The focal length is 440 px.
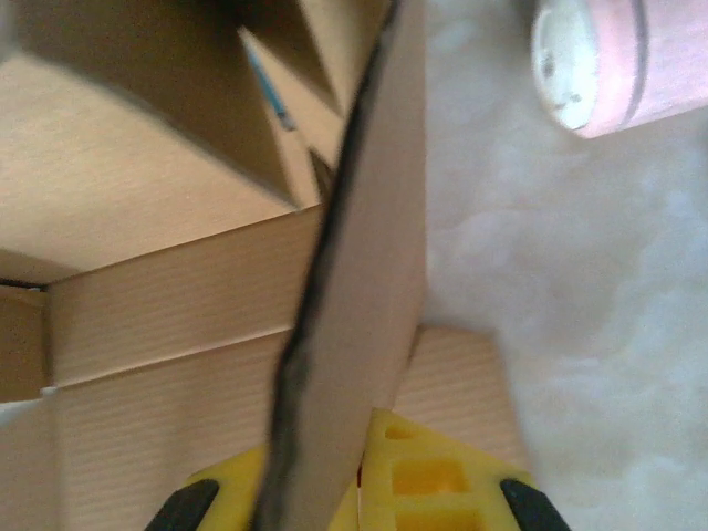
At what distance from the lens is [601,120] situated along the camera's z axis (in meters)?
0.14

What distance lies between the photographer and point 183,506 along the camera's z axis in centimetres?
5.8

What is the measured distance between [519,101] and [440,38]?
45 millimetres

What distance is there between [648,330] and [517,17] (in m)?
0.14

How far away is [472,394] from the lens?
160 mm

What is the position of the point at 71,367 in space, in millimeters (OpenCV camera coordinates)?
(-122, 42, 186)

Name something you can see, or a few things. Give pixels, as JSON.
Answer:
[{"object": "upright side wall", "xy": [366, 277]}]

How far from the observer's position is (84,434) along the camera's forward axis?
0.599ft

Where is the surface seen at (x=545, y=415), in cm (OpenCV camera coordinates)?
(6.8, 5.2, 15.4)

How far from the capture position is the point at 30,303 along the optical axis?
0.19 metres

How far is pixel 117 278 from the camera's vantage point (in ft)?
0.61

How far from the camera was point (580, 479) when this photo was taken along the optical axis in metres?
0.15

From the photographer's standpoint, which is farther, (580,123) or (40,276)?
(40,276)

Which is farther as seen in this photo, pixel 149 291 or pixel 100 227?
pixel 149 291

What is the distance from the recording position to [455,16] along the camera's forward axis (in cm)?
18.9

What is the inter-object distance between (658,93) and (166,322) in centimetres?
19.4

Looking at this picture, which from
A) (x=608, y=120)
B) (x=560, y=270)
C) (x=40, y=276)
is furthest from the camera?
(x=40, y=276)

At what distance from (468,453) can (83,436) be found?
17.8 centimetres
